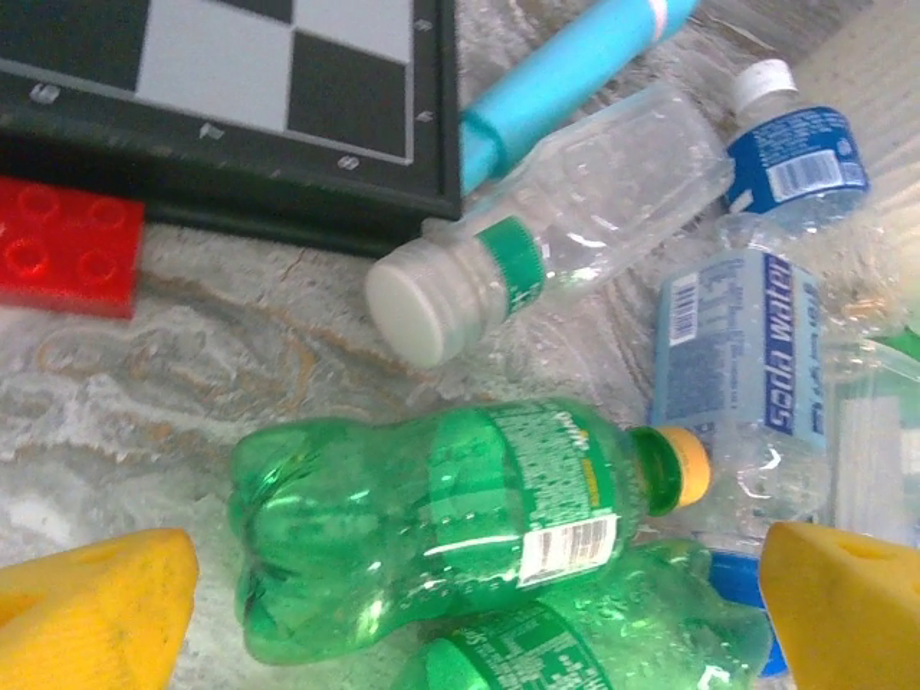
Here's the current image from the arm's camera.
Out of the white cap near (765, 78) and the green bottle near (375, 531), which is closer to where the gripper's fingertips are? The green bottle.
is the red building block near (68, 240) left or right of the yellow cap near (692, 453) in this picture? Left.
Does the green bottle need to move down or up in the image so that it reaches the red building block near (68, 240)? Up.
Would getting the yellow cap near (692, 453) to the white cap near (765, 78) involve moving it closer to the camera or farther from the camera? Farther.
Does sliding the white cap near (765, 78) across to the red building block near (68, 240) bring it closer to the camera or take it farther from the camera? Closer.
